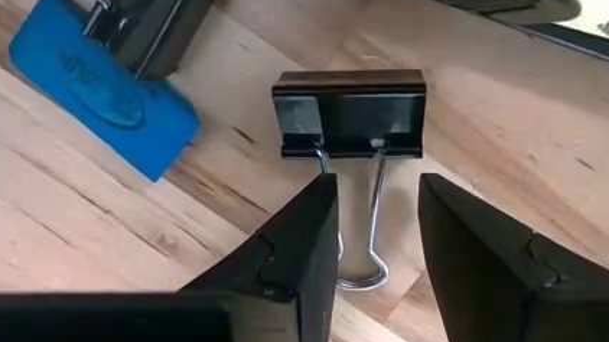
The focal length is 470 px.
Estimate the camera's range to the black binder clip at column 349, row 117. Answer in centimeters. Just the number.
10.2
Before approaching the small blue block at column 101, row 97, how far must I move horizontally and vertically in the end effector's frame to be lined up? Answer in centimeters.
left by 6.6 / up by 2.1
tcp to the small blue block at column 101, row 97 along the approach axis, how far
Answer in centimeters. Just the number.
0.7
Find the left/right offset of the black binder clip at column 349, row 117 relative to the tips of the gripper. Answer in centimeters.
left by 0.8
